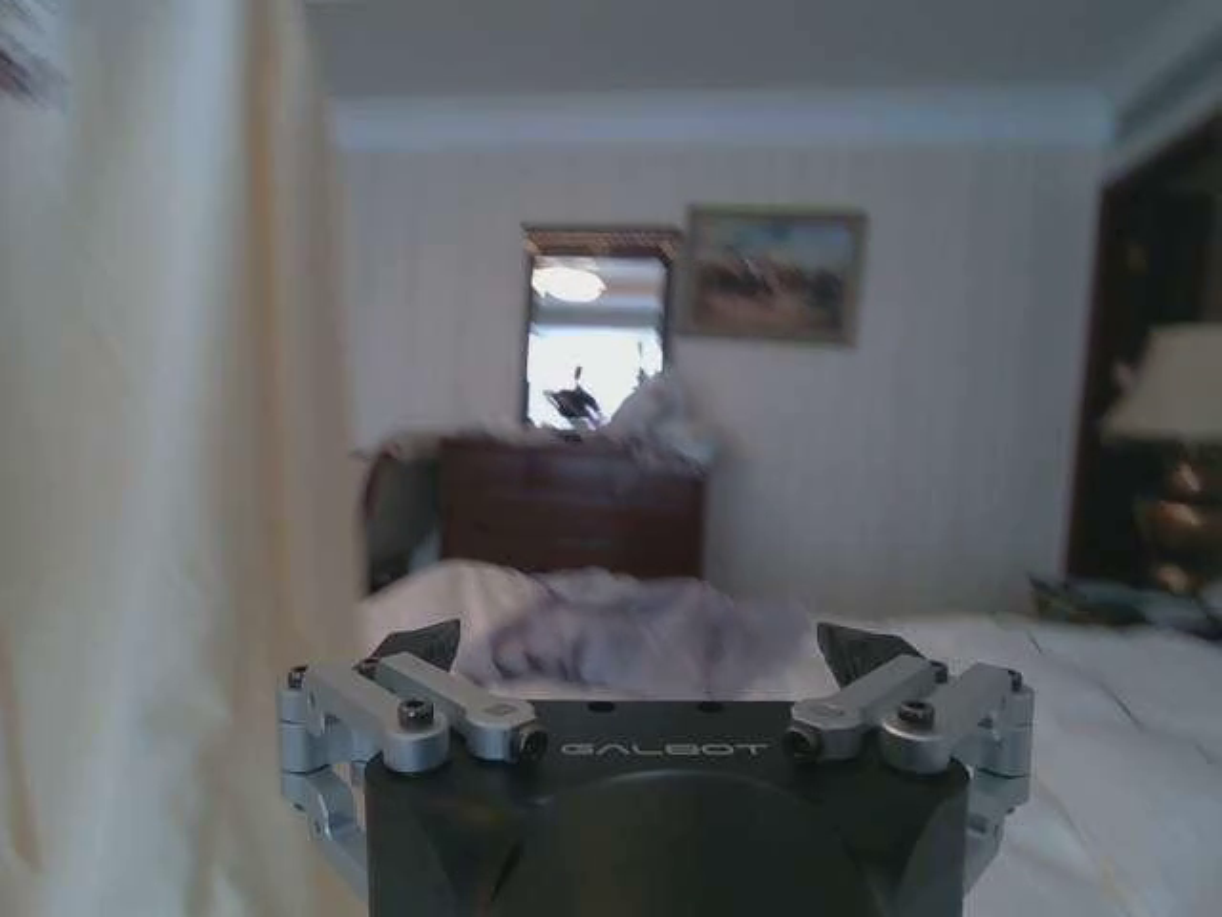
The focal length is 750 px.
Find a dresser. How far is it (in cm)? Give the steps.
Pixel: (554, 505)
Edges: (442, 498), (703, 515)
Apparent span = sqrt((703 - 442)^2 + (515 - 498)^2) = 262 px
True span: about 112.3 cm
Distance from the camera = focal length * true span / apparent span = 750 * 112.3 / 262 = 321.5 cm
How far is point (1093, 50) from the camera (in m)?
2.850
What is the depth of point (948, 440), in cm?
334.2
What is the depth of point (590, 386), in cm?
359.9
